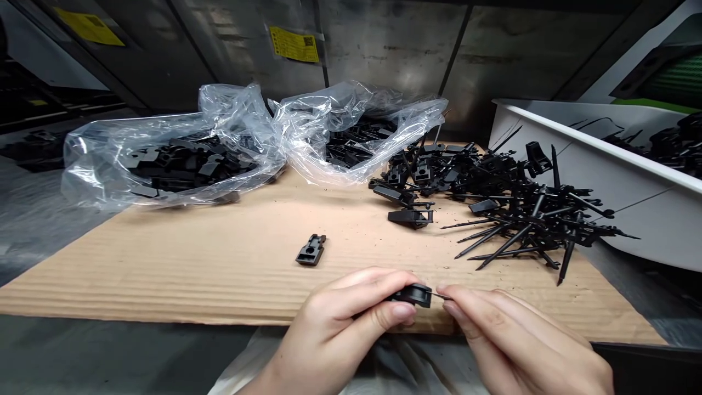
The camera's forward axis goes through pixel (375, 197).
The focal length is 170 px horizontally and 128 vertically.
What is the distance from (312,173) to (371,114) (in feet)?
0.97

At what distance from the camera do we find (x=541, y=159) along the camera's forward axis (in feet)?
0.76

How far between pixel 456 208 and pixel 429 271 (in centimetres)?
12.2

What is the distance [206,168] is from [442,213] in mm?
311

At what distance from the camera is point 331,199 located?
9.83 inches

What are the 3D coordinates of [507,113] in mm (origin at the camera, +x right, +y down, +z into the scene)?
(269, -228, 355)

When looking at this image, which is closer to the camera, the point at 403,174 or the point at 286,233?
the point at 286,233

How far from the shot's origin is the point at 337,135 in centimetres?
36.7

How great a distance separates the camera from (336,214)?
0.751 ft

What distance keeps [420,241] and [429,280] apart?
51 millimetres

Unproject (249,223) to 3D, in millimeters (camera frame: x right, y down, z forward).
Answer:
(-153, 42, 211)

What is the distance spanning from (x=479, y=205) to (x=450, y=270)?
0.380 ft

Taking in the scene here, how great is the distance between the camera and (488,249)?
7.87 inches

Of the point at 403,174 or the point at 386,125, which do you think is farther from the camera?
the point at 386,125

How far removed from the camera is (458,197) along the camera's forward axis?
0.26 meters

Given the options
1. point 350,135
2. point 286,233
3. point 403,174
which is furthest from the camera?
point 350,135

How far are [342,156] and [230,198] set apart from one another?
191 millimetres

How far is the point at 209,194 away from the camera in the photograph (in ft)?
0.69

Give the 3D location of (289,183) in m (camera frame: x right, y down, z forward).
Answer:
(-0.135, -0.029, 0.274)

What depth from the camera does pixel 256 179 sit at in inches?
8.45

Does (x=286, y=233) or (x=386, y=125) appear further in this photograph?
(x=386, y=125)

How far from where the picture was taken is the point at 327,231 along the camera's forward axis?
20.8cm

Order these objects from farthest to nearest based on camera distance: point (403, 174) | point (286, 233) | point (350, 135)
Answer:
point (350, 135), point (403, 174), point (286, 233)
